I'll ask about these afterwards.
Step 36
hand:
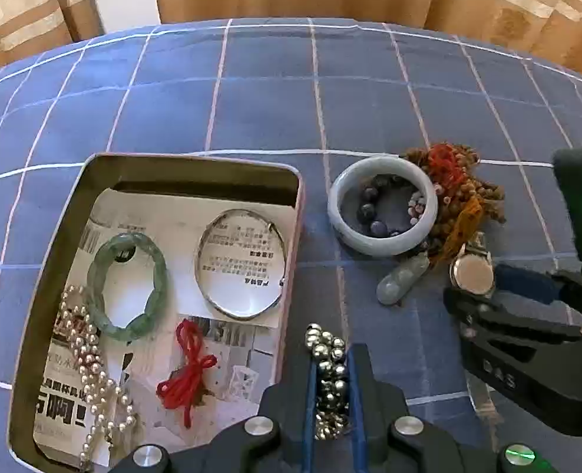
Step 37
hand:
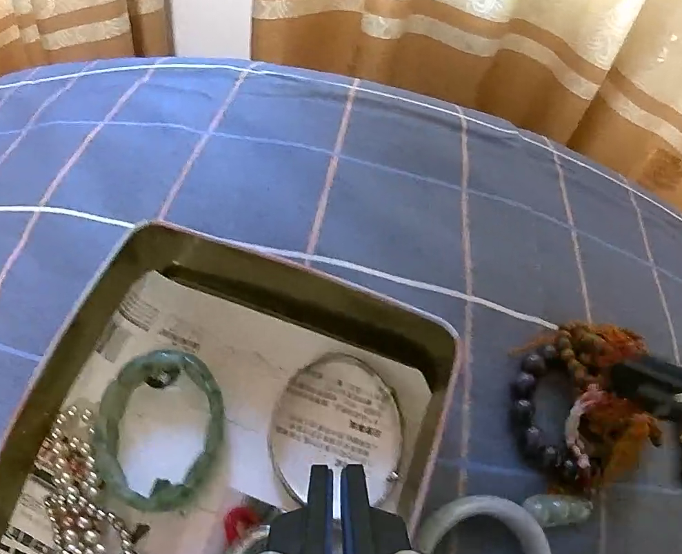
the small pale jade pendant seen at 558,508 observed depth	16.3 cm
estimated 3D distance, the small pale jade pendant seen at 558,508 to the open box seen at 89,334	23.4 cm
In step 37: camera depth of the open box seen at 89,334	16.1 cm
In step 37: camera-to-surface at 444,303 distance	22.4 cm
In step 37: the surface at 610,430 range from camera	17.7 cm
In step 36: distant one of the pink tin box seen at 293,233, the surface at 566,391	the pink tin box seen at 293,233
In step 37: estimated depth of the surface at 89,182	24.2 cm
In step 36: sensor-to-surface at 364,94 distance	30.5 cm
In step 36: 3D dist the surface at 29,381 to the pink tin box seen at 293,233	18.4 cm
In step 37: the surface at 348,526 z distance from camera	8.3 cm
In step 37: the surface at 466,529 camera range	15.7 cm
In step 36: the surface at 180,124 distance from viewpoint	28.4 cm
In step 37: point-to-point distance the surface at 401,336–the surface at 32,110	37.9 cm
